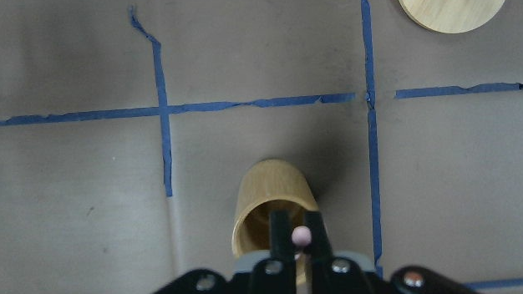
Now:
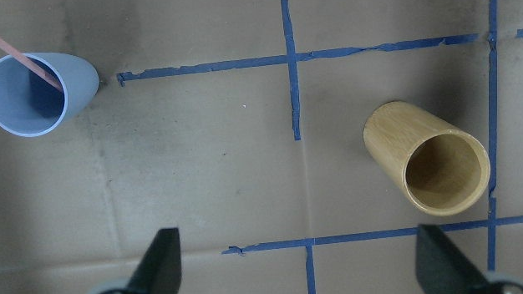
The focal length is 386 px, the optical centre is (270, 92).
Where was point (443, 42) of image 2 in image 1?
[319, 100]
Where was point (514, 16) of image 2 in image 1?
[391, 76]
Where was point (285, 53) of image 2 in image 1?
[157, 104]
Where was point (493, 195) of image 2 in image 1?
[379, 264]
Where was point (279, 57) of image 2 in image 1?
[151, 108]
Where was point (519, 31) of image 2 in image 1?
[397, 92]
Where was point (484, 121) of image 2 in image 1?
[366, 183]
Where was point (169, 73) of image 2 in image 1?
[35, 121]
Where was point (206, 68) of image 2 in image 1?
[75, 117]
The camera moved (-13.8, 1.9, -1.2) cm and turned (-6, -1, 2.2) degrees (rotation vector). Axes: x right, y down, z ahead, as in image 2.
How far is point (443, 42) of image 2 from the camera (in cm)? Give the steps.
Match in image 1: (319, 100)
Lens distortion: small
With the camera's turn undone = (319, 100) rotated by (6, 1, -2.2) degrees = (326, 57)
Parallax in x = 326 - 443 = -117 px
Pixels from centre = 326 - 270 = 56 px
Depth = (focal length * move right - pixels from centre * move ahead) / parallax = (386 * (-13.8) - 56 * (-1.2)) / (-117) = (-5326.8 - (-67.2)) / (-117) = -5259.6 / (-117) = 45.0 cm
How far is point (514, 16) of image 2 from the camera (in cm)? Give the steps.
Match in image 1: (391, 76)
Lens distortion: small
With the camera's turn undone = (391, 76) rotated by (6, 1, -2.2) degrees = (398, 30)
Parallax in x = 398 - 514 = -116 px
Pixels from centre = 398 - 270 = 128 px
Depth = (focal length * move right - pixels from centre * move ahead) / parallax = (386 * (-13.8) - 128 * (-1.2)) / (-116) = (-5326.8 - (-153.6)) / (-116) = -5173.2 / (-116) = 44.6 cm
